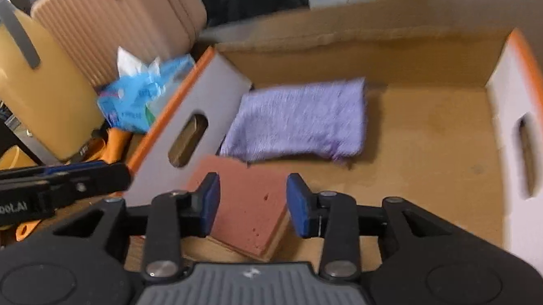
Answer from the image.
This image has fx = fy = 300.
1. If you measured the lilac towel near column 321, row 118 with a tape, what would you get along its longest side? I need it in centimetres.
Roughly 12.3 cm
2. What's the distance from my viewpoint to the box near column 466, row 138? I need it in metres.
Roughly 0.217 m
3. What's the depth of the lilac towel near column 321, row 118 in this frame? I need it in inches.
Roughly 10.3 in
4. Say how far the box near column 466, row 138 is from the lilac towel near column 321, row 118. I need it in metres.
Roughly 0.136 m
